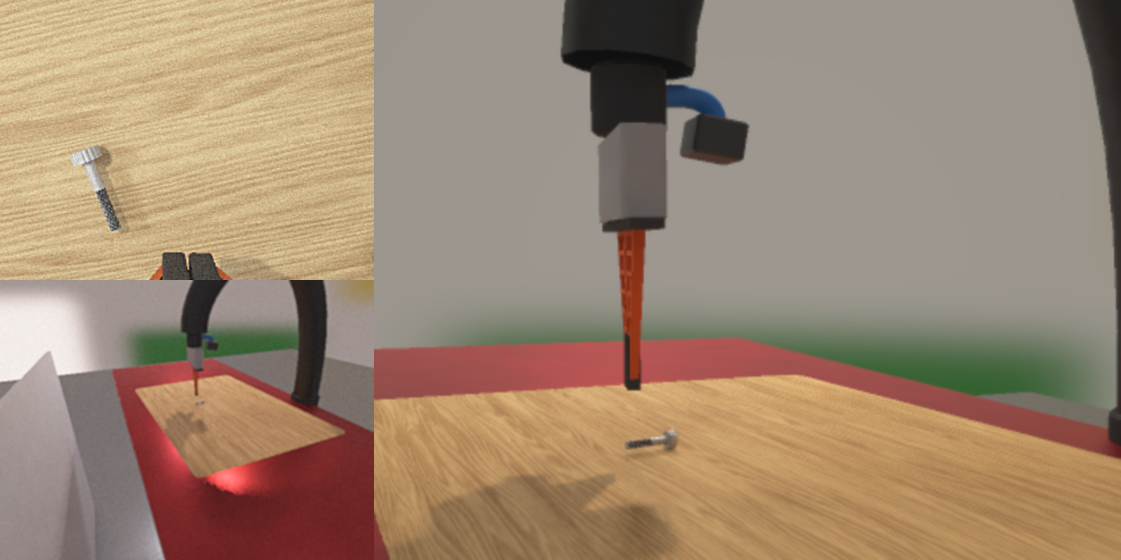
Relative to the camera, the bolt seen at (97, 183) sits at a depth of seventeen centimetres.
The bolt seen at (97, 183) and the surface at (214, 127) sit about five centimetres from each other.
The surface at (198, 243) sits nineteen centimetres from the camera.
The camera's distance to the surface at (139, 158) comes out to eighteen centimetres.
The surface at (144, 115) has a depth from the camera of eighteen centimetres.
The camera is separated from the surface at (139, 82) by eighteen centimetres.
